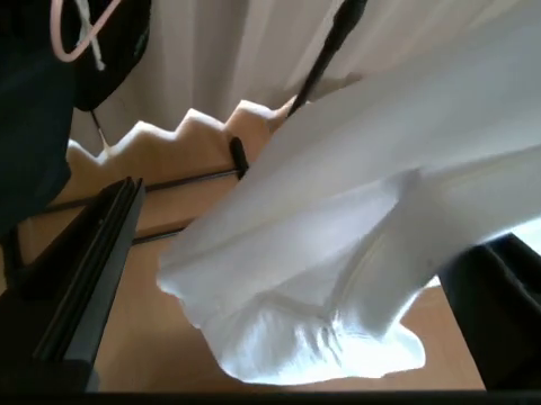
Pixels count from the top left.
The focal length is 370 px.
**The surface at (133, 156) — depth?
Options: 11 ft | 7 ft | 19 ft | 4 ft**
4 ft

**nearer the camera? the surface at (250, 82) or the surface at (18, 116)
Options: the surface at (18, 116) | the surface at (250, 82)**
the surface at (18, 116)

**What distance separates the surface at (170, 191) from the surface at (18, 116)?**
3 ft

